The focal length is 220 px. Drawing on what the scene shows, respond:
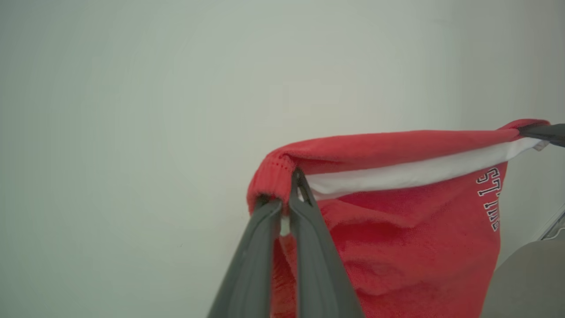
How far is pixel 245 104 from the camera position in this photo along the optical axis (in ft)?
0.917

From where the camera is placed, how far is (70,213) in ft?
0.621

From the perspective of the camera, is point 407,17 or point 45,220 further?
point 407,17

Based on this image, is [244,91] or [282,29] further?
[282,29]

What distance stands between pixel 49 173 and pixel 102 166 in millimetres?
46

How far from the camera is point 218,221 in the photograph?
251mm

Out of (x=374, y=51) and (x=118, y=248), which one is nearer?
(x=118, y=248)

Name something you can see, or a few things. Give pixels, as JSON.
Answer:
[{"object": "garment", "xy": [397, 229]}]

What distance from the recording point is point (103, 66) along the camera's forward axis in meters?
0.251

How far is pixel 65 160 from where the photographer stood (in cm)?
19.2

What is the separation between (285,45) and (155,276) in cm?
37.2

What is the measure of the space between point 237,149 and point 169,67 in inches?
5.21

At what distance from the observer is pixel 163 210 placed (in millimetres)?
224

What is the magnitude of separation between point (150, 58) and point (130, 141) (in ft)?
0.415

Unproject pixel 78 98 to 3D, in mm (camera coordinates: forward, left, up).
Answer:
(231, 226, 60)

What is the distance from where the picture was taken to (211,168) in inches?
9.59

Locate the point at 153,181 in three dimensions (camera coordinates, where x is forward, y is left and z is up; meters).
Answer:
(0.218, 0.130, -0.029)

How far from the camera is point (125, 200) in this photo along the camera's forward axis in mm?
209
